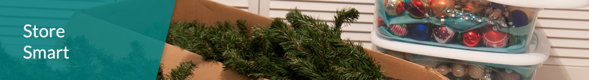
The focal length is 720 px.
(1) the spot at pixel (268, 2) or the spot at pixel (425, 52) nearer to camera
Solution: spot at pixel (425, 52)
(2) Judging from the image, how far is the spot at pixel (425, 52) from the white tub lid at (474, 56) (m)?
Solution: 0.11
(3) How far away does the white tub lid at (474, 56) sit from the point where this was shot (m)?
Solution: 1.70
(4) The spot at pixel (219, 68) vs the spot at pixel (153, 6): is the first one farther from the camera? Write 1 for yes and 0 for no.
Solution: 0
